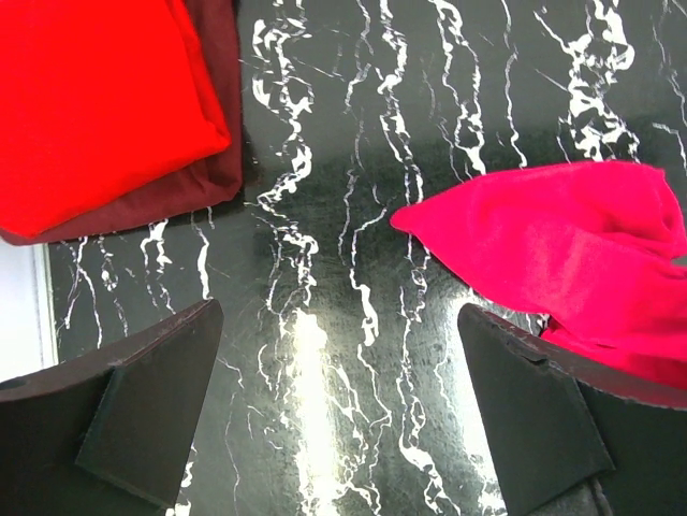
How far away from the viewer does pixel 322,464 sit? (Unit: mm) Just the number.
363
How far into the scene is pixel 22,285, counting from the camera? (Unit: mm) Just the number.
388
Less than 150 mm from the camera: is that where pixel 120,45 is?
nope
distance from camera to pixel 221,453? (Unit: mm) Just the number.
370
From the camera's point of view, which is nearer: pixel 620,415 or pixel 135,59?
pixel 620,415
